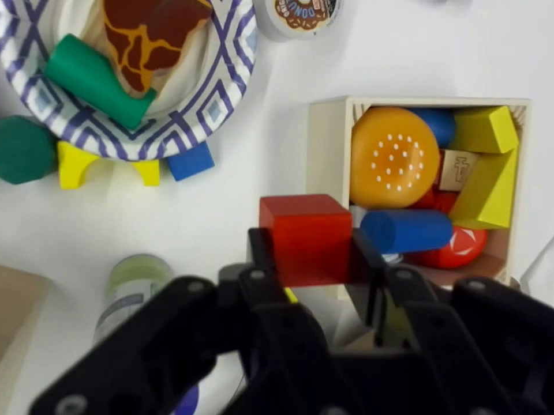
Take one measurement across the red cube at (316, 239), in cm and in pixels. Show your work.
Real span ≈ 3.0 cm
Opposite edges: (272, 242), (351, 237)
Span in pixels = √((351 - 272)² + (242 - 237)²) = 79 px
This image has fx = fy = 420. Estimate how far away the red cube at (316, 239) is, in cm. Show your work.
Depth = focal length · real span / span in pixels = 420 · 3.0 / 79 = 15.9 cm
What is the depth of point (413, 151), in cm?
27.4
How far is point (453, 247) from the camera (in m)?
0.306
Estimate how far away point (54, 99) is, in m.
0.252
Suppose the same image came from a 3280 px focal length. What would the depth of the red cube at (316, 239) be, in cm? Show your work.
Depth = focal length · real span / span in pixels = 3280 · 3.0 / 79 = 124.6 cm
